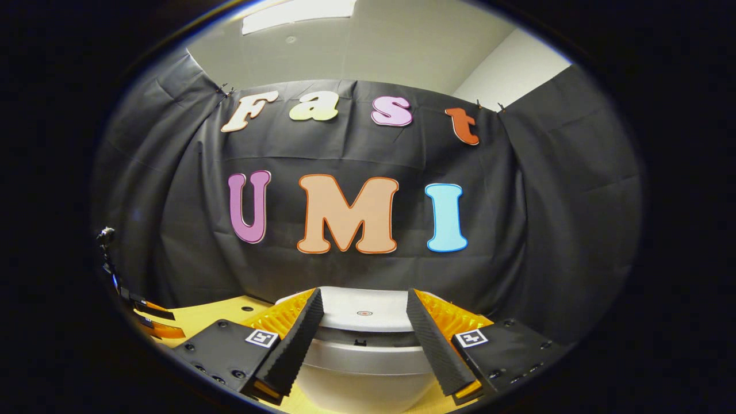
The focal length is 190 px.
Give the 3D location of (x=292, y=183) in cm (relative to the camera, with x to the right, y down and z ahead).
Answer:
(-27.2, -12.0, 59.6)

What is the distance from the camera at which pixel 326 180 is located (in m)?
0.602

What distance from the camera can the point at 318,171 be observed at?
24.05 inches

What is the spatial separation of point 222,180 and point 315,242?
0.536 meters

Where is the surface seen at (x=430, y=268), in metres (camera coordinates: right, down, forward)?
(0.229, 0.237, 0.626)

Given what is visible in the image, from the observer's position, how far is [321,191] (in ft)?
1.963

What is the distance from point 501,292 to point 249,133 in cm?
141.1

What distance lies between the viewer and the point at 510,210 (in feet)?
2.110

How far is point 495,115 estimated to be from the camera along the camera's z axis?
80.4 cm

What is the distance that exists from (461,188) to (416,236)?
0.293 meters

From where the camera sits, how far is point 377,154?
64.6 centimetres

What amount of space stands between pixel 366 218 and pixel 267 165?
443 mm

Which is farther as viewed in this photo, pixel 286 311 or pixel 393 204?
pixel 393 204

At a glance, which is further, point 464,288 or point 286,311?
point 464,288

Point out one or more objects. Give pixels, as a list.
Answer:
- lid (363, 313)

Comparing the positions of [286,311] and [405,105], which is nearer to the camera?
[286,311]

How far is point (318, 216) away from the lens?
600 mm

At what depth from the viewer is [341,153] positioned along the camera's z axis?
62.9cm
